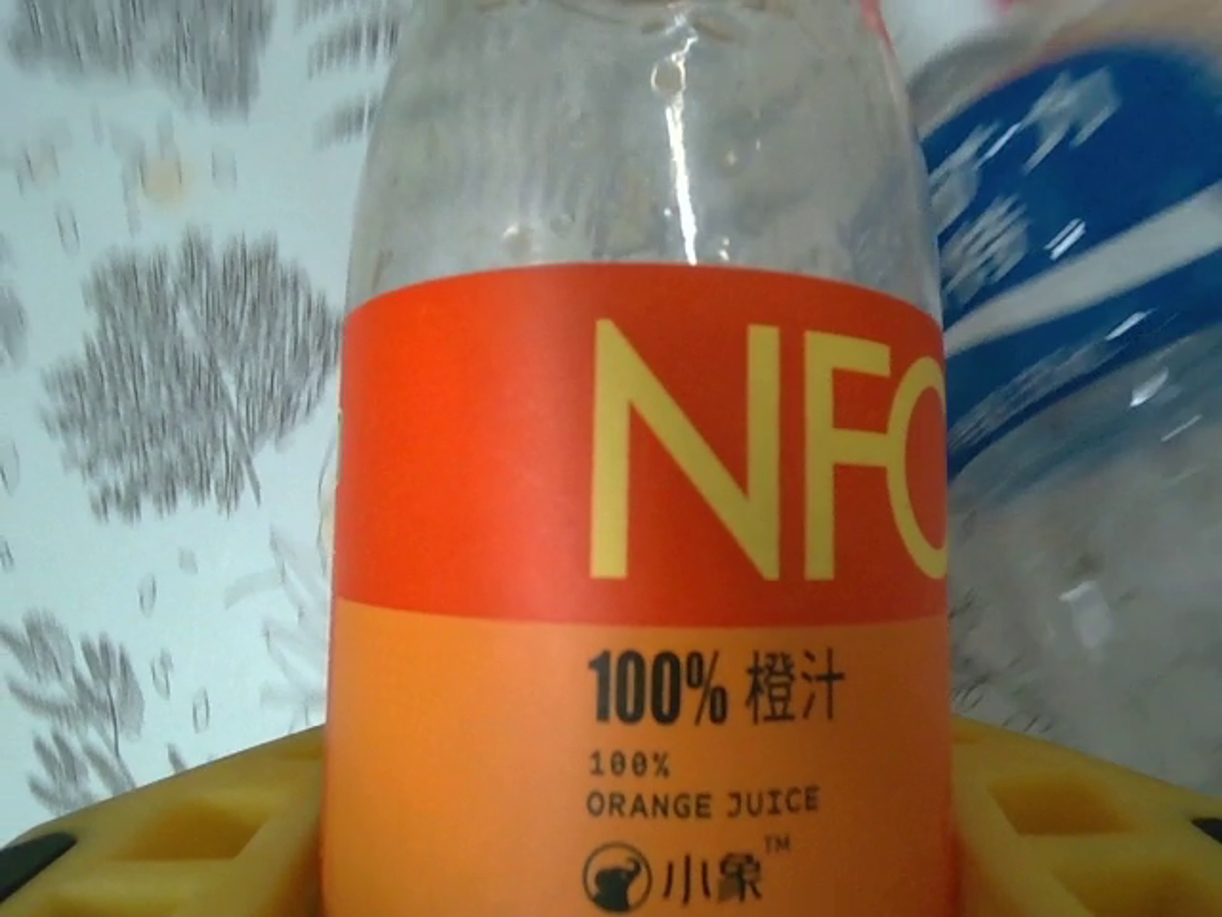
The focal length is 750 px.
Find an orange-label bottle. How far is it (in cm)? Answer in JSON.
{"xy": [638, 644], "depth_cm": 5.1}
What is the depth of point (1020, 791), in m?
0.07
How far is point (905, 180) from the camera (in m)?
0.07
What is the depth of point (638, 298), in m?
0.05
